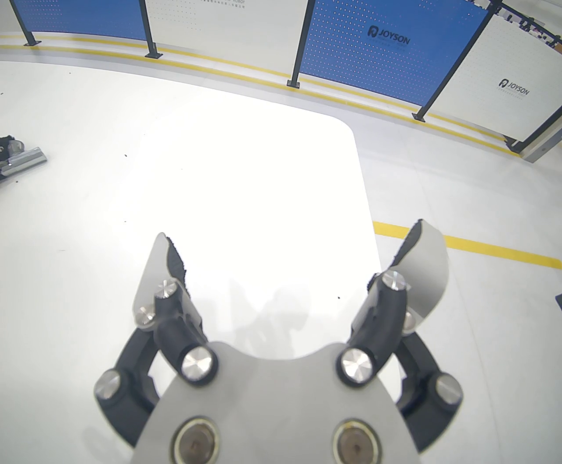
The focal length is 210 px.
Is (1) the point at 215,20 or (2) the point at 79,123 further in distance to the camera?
(1) the point at 215,20

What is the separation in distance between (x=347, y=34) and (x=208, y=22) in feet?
4.27

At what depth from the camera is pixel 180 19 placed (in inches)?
72.96

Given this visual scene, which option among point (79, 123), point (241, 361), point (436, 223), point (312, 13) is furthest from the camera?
point (312, 13)

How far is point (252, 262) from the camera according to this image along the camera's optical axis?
23.1cm

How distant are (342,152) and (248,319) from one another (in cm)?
30.8

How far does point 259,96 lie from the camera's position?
193.4cm

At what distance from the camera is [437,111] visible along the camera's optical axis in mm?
2204

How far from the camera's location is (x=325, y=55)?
1988mm

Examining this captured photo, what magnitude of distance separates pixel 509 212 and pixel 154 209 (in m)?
2.47

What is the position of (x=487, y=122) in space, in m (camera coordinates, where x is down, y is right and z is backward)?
(-1.085, 2.235, -2.095)

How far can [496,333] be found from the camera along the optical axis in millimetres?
1038

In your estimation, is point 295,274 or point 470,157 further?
point 470,157

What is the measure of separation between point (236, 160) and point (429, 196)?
172.0 centimetres

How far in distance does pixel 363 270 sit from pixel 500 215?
2.14 metres

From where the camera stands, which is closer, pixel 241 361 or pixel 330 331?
pixel 241 361

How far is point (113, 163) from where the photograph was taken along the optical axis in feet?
0.87

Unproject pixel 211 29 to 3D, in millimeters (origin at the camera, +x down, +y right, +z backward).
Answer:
(-1865, -655, -1904)

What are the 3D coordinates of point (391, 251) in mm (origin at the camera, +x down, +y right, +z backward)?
(166, 656, -1219)

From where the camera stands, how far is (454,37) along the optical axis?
1.66 meters

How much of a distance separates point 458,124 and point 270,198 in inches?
121.93

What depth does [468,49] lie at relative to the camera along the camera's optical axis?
5.569ft

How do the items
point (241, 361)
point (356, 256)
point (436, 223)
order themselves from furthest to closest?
1. point (436, 223)
2. point (356, 256)
3. point (241, 361)
